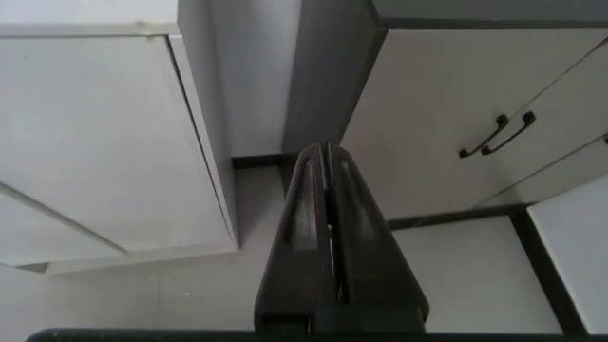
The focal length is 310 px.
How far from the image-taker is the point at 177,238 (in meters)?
0.843
